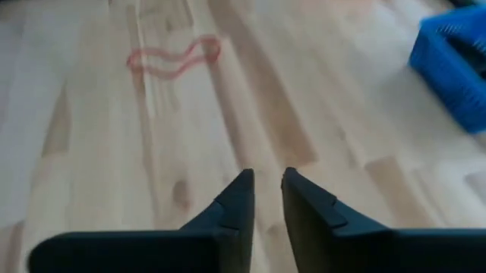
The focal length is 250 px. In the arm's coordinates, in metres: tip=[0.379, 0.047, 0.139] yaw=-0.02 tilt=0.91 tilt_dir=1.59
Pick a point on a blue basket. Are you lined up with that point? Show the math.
Blue basket: at (458, 86)
Going straight down, the gripper lands at: (266, 236)
Offset right in the picture ≈ 0.218 m
Offset up in the picture ≈ 0.151 m
Picture right, in the arm's axes = (cos(yaw), sin(yaw)) = (cos(-0.02), sin(-0.02)) = (1.000, -0.020)
Picture up, in the arm's axes = (-sin(yaw), cos(yaw)) = (0.020, 1.000)
Move = offset right × picture right + offset up × picture up = 0.218 × (1.000, -0.020) + 0.151 × (0.020, 1.000) = (0.221, 0.147) m
Target = tip + move = (0.379, 0.047) + (0.221, 0.147) = (0.600, 0.194) m
Distance to move = √(0.221² + 0.147²) = 0.265 m
Lined up (within 0.02 m)? 0.265 ≥ 0.02, so no
